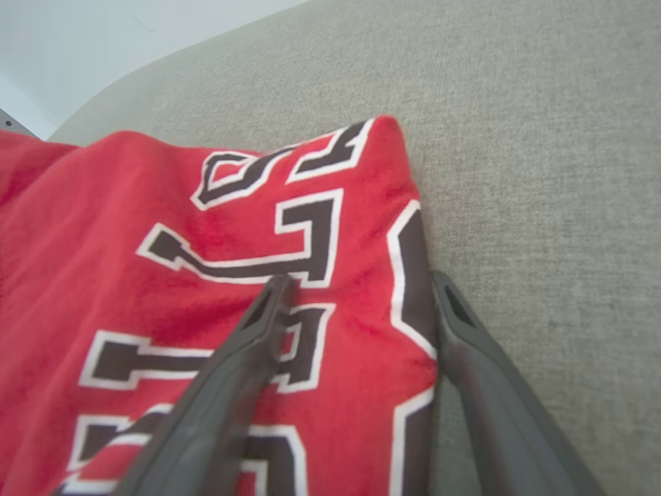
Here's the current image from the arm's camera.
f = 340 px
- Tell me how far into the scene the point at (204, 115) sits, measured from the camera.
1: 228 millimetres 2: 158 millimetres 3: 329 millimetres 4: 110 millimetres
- 1
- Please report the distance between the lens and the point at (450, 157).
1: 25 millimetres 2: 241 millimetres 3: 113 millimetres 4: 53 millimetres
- 3
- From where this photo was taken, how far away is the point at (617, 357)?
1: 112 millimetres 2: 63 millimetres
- 2
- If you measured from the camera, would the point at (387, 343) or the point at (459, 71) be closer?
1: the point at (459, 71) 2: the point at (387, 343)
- 2
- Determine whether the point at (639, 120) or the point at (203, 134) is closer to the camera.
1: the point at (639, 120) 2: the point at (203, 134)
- 1
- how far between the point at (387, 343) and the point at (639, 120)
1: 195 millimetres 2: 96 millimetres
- 2
